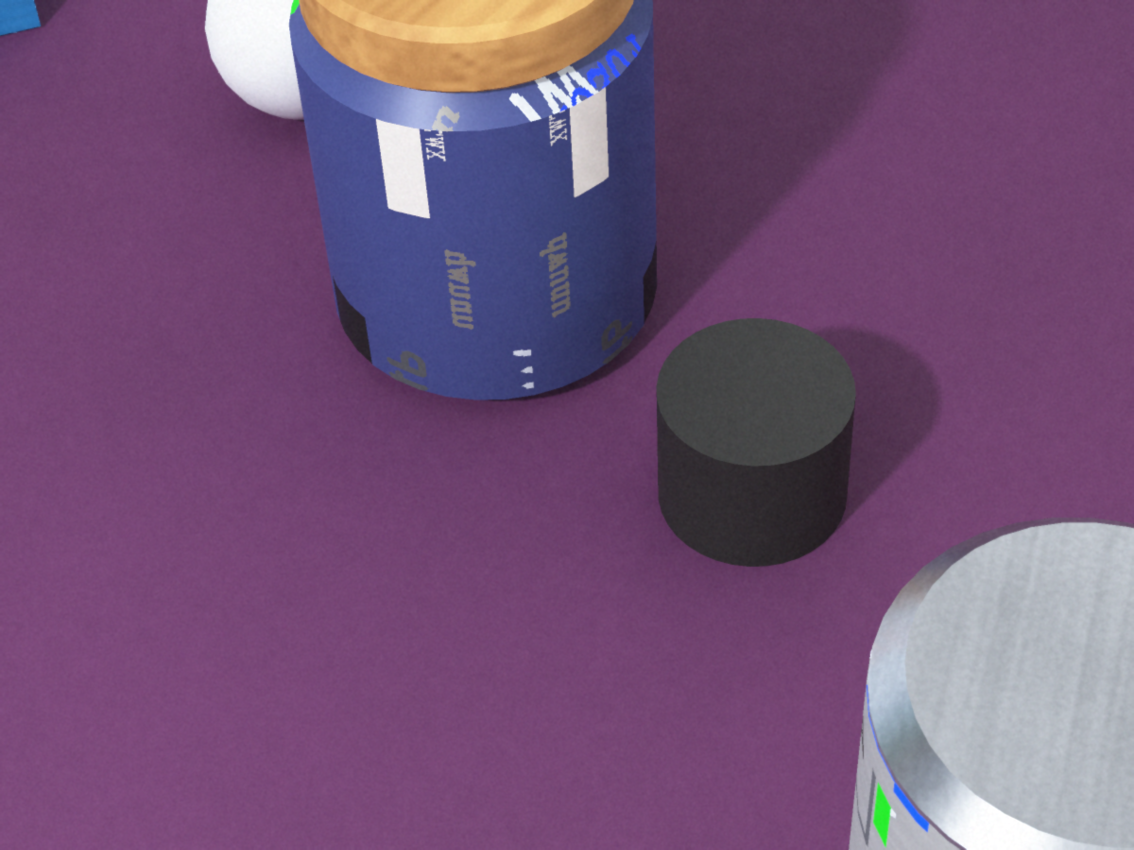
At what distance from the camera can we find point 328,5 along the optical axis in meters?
0.400

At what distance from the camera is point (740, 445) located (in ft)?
1.363

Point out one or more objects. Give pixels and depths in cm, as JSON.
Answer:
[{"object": "cap", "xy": [754, 441], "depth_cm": 41.6}]

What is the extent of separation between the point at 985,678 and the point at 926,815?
0.059ft

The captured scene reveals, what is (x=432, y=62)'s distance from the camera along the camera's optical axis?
1.299ft

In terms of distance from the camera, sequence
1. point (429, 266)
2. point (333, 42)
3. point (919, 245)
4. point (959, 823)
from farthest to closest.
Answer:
1. point (919, 245)
2. point (429, 266)
3. point (333, 42)
4. point (959, 823)

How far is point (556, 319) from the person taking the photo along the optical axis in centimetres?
44.5

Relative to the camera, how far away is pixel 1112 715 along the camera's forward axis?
0.252 m

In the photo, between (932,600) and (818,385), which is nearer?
(932,600)

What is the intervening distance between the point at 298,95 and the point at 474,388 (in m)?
0.093

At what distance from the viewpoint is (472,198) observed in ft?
1.367

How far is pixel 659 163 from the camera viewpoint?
1.683 feet

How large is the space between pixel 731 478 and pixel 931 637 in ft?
0.517

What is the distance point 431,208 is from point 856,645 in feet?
0.378

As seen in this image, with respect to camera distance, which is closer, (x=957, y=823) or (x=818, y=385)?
(x=957, y=823)

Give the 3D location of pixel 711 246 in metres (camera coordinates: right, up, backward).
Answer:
(0.032, 0.040, -0.494)

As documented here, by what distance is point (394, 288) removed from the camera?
0.441 m

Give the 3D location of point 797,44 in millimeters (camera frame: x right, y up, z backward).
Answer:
(56, 92, -539)
